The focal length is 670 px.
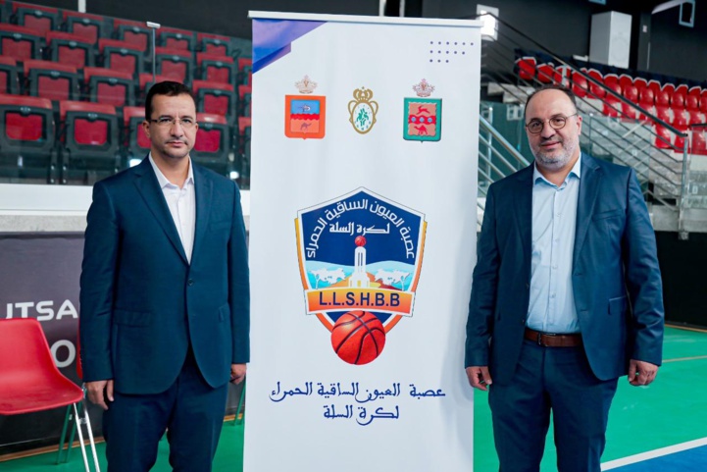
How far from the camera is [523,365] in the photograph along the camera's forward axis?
229cm

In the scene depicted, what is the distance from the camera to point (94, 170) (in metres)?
4.71

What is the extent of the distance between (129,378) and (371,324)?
954mm

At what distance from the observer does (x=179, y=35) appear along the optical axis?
5625 millimetres

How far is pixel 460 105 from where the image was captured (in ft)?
8.63

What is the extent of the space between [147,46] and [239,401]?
9.22 feet

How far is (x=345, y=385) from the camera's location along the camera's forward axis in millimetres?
2662

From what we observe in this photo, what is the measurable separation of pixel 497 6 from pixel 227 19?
17.2 ft

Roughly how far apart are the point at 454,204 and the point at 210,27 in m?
7.99

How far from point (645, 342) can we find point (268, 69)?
1677 millimetres

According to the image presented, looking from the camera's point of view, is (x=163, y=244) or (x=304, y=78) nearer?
(x=163, y=244)

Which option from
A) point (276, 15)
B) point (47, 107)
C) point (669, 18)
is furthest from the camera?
point (669, 18)

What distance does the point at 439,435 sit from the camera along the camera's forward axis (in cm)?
266

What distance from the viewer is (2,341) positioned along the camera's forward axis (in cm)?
335

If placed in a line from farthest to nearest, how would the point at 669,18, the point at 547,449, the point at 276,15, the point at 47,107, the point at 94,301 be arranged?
the point at 669,18 > the point at 47,107 > the point at 547,449 > the point at 276,15 > the point at 94,301

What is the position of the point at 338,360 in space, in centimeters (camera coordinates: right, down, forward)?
(-6, 49, 266)

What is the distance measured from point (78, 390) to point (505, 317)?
2.12 m

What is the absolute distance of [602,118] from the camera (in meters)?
7.53

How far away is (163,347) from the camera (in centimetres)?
209

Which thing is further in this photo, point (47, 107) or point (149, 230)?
point (47, 107)

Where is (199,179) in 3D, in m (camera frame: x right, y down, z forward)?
(-0.51, -0.19, 2.21)

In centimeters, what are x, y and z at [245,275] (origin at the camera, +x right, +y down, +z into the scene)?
(-37, 13, 230)

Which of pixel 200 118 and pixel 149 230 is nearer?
pixel 149 230
